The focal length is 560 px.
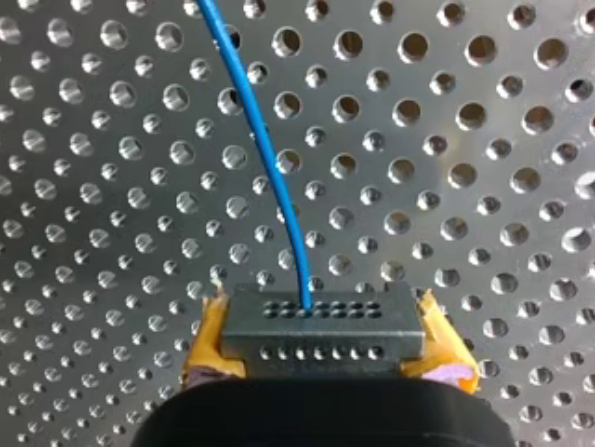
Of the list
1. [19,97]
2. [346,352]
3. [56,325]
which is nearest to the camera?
[346,352]

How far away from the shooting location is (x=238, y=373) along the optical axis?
11.5 centimetres

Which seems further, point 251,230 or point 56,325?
point 56,325

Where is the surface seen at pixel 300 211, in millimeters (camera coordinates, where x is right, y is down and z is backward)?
(1, -4, -207)

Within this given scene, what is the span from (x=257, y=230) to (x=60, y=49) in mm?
93

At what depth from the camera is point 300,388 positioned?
8.2cm

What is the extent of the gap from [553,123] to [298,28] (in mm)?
85

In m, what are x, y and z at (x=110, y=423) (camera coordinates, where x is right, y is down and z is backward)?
(-0.095, 0.102, -0.286)

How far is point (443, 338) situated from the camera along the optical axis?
119 millimetres

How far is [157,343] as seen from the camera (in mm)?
253

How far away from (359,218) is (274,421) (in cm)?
13.3

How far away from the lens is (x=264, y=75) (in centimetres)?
19.2

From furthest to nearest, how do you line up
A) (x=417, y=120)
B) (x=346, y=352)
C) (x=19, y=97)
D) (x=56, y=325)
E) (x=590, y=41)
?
1. (x=56, y=325)
2. (x=19, y=97)
3. (x=417, y=120)
4. (x=590, y=41)
5. (x=346, y=352)

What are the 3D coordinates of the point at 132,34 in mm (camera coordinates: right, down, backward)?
(-55, -63, -192)

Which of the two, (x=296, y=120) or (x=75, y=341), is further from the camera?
(x=75, y=341)

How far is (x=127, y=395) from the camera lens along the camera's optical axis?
10.76 inches

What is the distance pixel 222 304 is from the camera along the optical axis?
0.133m

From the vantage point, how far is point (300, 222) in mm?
210

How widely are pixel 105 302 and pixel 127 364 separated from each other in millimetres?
35

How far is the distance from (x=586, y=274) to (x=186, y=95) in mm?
154

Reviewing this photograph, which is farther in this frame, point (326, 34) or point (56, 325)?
point (56, 325)

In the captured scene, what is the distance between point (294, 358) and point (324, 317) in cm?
1.1

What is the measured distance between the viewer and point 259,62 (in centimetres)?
18.6
